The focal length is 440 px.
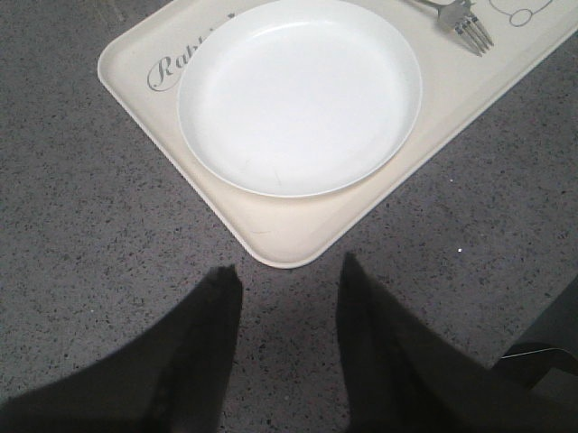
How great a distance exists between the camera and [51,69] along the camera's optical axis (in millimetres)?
407

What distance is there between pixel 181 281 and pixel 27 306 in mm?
109

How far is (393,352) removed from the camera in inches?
3.25

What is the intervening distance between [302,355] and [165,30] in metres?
0.308

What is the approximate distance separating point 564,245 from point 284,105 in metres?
0.218

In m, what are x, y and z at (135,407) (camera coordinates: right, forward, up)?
(-0.021, 0.061, -0.029)

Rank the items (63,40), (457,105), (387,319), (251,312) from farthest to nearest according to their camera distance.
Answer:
1. (63,40)
2. (457,105)
3. (251,312)
4. (387,319)

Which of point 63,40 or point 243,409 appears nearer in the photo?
point 243,409

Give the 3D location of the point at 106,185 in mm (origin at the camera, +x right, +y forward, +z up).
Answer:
(-142, 344, 9)

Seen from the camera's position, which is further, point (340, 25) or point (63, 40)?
point (63, 40)

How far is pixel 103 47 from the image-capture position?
16.18 inches

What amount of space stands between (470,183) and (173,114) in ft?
0.771

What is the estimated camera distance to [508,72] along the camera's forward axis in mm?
341

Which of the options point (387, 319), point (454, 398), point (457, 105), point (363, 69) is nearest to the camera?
point (454, 398)

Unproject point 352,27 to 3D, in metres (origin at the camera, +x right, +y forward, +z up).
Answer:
(0.052, 0.369, 0.140)

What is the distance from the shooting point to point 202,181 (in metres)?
0.331

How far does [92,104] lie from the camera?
1.255 feet

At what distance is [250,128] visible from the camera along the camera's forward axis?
1.136 ft

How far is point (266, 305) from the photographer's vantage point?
28.9 cm

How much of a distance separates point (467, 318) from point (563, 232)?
86 mm

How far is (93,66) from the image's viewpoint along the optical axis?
0.402 m

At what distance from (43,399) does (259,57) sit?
34.6cm

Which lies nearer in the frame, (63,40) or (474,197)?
(474,197)
